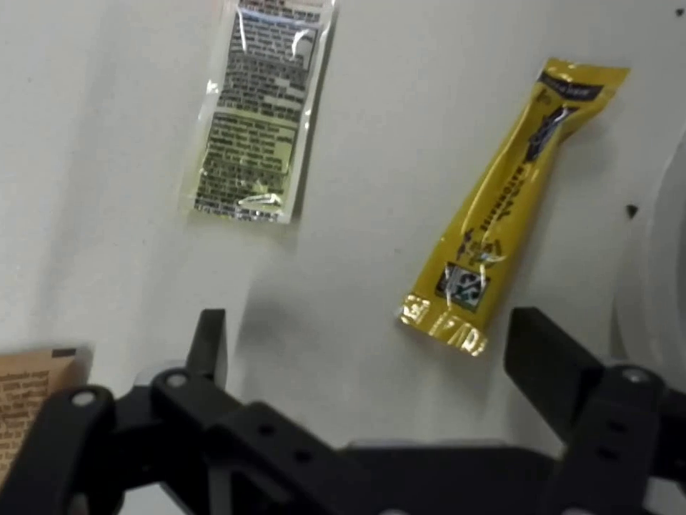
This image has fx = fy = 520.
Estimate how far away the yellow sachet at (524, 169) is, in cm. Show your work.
True size ≈ 10.4 cm
Opposite edges: (436, 339), (580, 63)
Size in pixels = sqrt((580 - 436)^2 + (339 - 63)^2) = 311 px
Depth = focal length * true size / size in pixels = 520 * 10.4 / 311 = 17.4 cm
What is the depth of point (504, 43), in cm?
18.2
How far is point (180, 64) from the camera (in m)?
0.17
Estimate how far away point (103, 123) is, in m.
0.17
